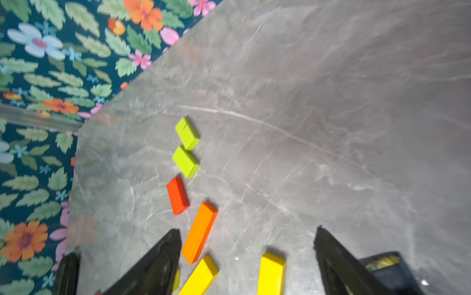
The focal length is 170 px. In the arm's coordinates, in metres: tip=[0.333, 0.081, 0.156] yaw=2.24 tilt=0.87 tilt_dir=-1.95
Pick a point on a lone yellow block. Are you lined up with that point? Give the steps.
Lone yellow block: at (270, 272)
Where the gripper would land if it went straight down: (298, 213)
Gap right in the image ≈ -0.037 m
Gap up in the image ≈ -0.066 m
Image right, in the arm's axes = (cos(yaw), sin(yaw)) = (cos(2.24), sin(2.24)) = (-0.620, 0.784)
Image up, in the arm's axes = (-sin(yaw), cos(yaw)) = (-0.784, -0.620)
Move = gap right × image right + gap up × image up = -0.037 × (-0.620, 0.784) + (-0.066) × (-0.784, -0.620) = (0.075, 0.012) m
Goal = tip + move = (0.333, 0.081) + (0.075, 0.012) = (0.408, 0.093) m
Distance to move = √(0.075² + 0.012²) = 0.076 m
Lined up (within 0.02 m)? 0.076 ≥ 0.02, so no
